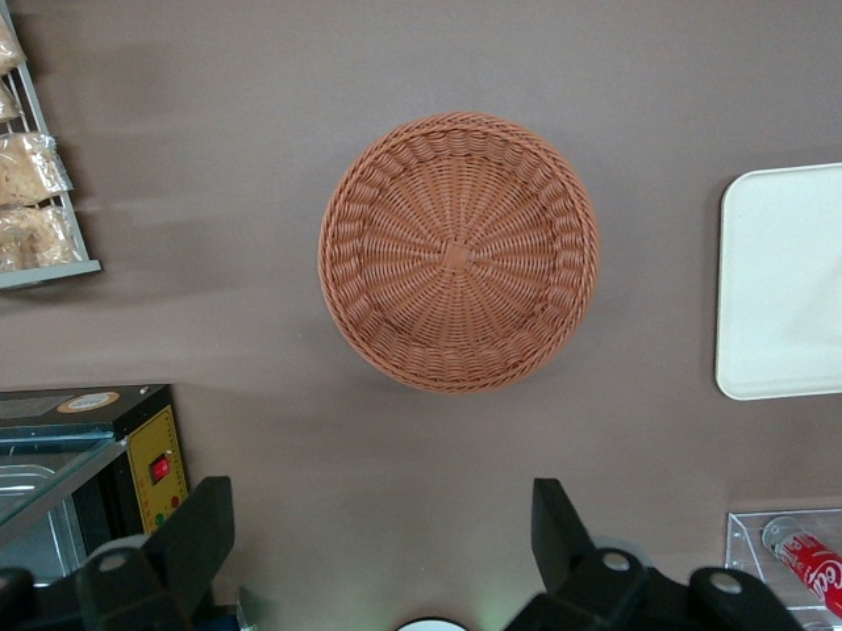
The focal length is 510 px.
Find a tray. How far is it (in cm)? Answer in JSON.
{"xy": [779, 335], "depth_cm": 59.5}
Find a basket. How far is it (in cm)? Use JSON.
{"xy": [461, 242], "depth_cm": 57.1}
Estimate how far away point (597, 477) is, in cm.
64.6
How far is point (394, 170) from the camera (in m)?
0.544
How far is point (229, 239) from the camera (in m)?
0.593
